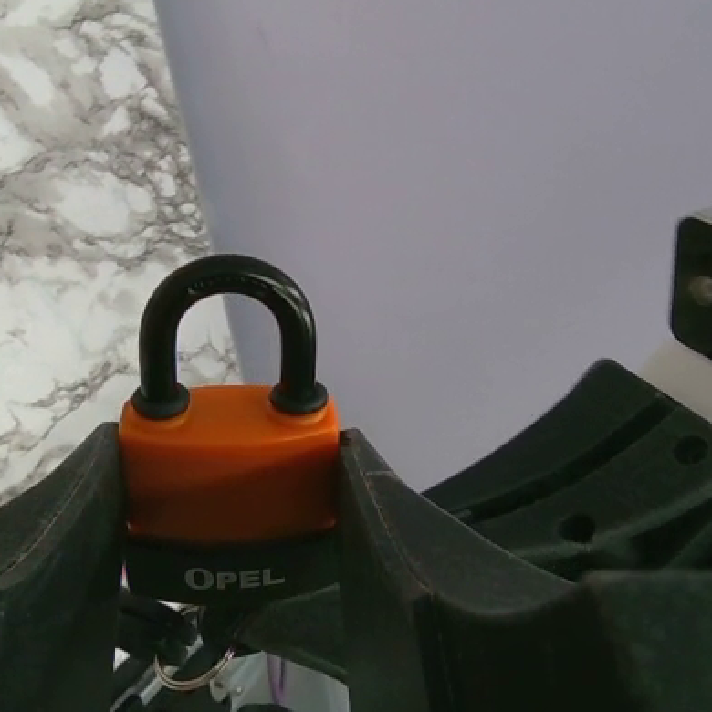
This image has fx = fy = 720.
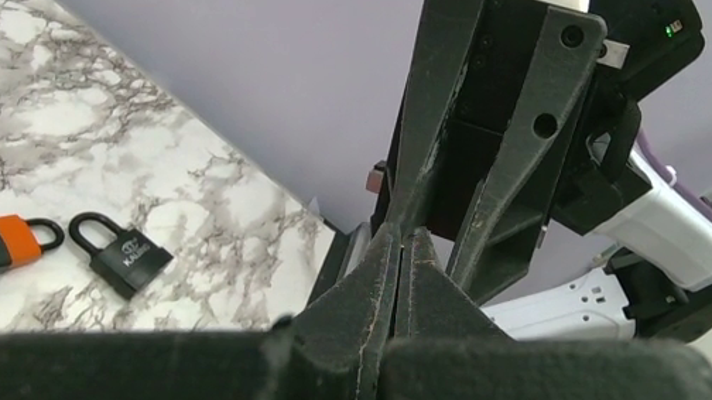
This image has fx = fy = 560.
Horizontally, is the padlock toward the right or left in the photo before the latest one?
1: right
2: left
2

